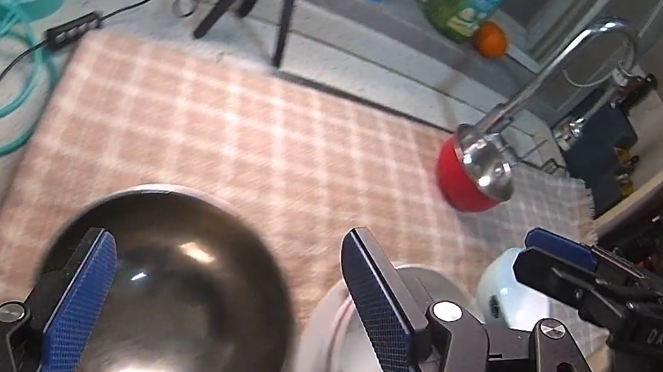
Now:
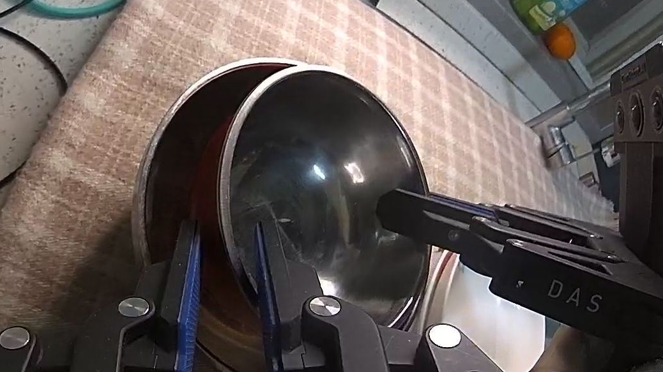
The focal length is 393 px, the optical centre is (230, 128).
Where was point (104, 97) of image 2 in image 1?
[20, 229]
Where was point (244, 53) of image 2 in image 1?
[134, 165]
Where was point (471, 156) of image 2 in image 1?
[389, 195]
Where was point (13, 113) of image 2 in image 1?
out of view
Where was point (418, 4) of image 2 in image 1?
[329, 50]
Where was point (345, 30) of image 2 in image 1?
[236, 112]
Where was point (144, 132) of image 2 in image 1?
hidden
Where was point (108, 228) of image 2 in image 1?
hidden
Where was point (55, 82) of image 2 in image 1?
out of view
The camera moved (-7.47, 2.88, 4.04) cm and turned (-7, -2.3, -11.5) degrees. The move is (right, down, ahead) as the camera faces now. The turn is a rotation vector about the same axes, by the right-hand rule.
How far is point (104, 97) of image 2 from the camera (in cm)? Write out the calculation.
Match in image 1: (20, 229)
Lens distortion: too large to triangulate
Estimated depth ≈ 21.3 cm
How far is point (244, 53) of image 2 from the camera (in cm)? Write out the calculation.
Match in image 1: (134, 165)
Lens distortion: small
Corrected for the turn = (134, 165) rotated by (7, 2.3, 11.5) degrees = (150, 99)
Shift in x = 150 - 244 = -94 px
Pixels from centre = 150 - 230 = -80 px
Depth = (focal length · move right - pixels from centre · move ahead) / shift = (393 · (-7.47) - (-80) · 4.04) / (-94) = (-2935.71 - (-323.2)) / (-94) = -2612.51 / (-94) = 27.8 cm
